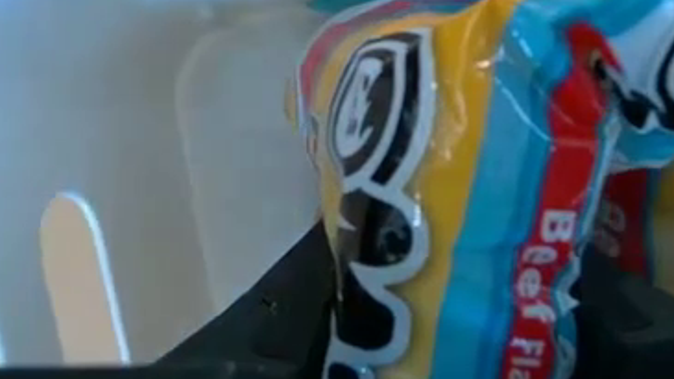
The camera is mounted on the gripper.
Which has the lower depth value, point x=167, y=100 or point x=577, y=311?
Point x=577, y=311
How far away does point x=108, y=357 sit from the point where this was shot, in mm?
Roughly 163 mm
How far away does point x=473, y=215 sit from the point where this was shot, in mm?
Roughly 62 mm
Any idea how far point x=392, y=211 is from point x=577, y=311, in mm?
Roughly 25 mm
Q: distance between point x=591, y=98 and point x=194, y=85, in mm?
Roughly 116 mm
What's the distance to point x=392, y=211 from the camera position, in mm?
Roughly 65 mm
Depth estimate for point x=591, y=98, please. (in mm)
Roughly 61 mm
